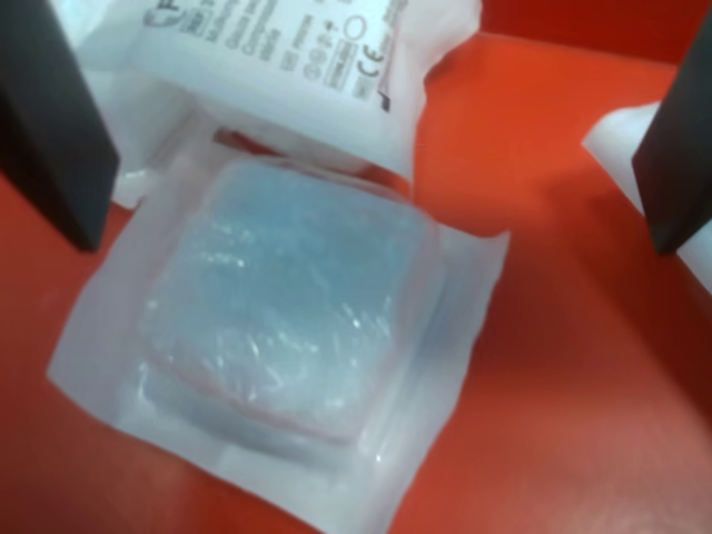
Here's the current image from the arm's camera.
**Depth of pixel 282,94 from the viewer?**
5.7 inches, roughly.

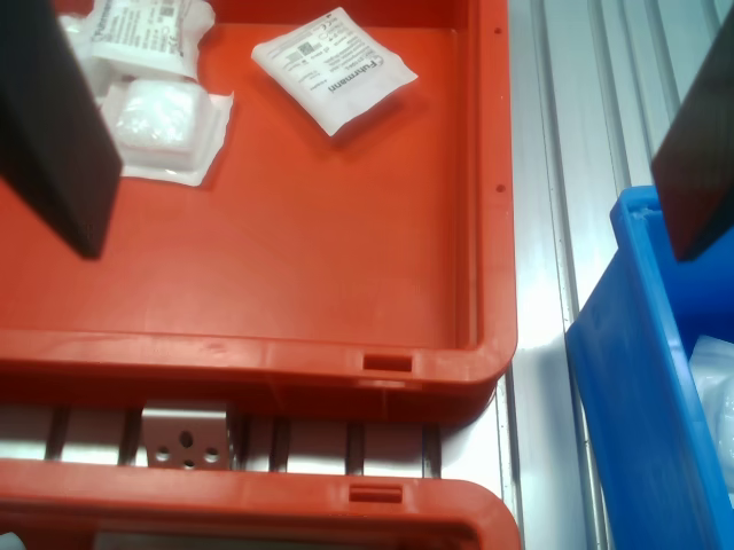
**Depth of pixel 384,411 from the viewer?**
13.8 inches, roughly.

